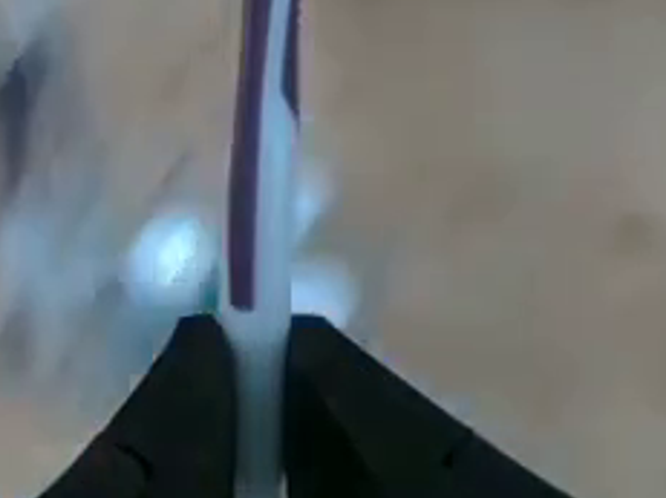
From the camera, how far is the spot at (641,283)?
Roughly 392 mm
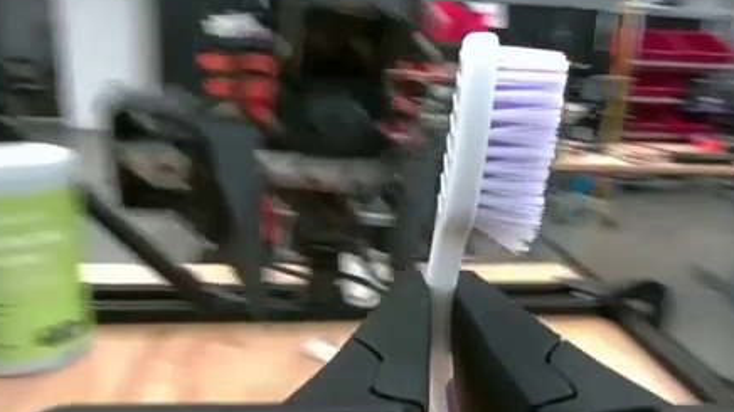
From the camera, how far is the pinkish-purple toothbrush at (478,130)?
Roughly 86 mm
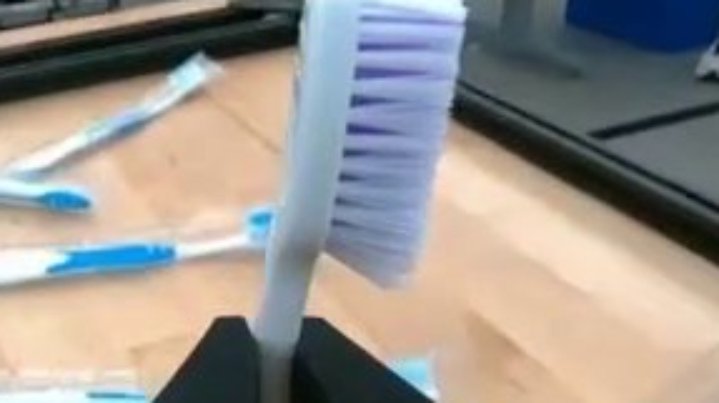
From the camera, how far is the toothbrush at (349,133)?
Roughly 93 mm
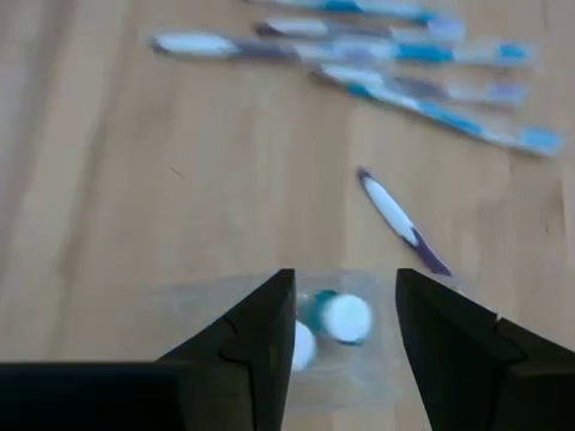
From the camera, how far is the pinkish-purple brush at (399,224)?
Roughly 293 mm
